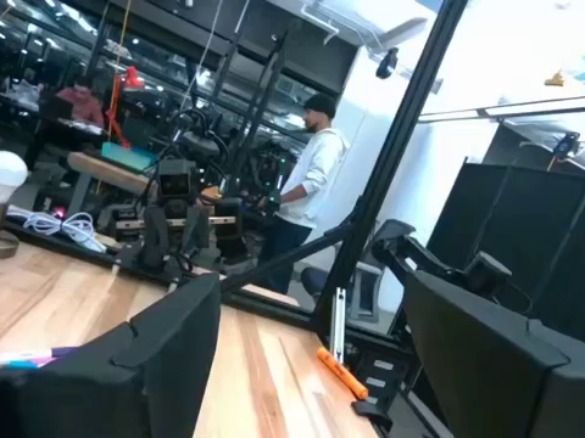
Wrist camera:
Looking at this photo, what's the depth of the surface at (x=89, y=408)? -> 1.8 inches
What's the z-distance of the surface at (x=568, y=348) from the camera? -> 2.6 inches
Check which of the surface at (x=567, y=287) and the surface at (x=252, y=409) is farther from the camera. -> the surface at (x=567, y=287)
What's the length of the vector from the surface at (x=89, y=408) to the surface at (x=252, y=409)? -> 18.8 inches
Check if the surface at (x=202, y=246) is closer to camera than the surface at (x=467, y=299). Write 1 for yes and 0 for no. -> 0
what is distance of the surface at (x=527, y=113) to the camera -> 128.1 inches
